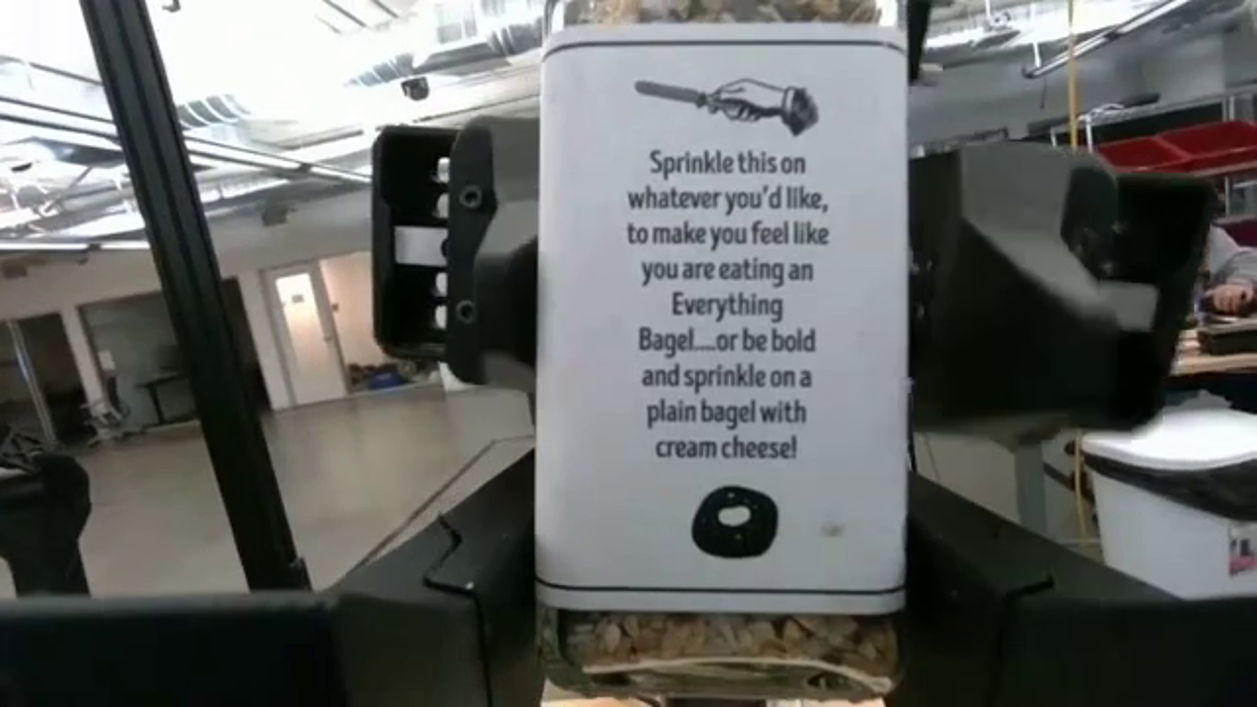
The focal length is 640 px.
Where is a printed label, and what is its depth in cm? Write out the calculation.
Location: (721, 354)
Endpoints: (540, 316), (905, 319)
Span in pixels = sqrt((905 - 540)**2 + (319 - 316)**2) = 365 px
True span ~ 4.0 cm
Distance from the camera = focal length * true span / span in pixels = 640 * 4.0 / 365 = 7.0 cm
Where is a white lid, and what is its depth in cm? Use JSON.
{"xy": [1199, 440], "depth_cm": 173.4}
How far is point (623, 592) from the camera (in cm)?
7.2
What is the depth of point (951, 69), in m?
4.248
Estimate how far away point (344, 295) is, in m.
5.015
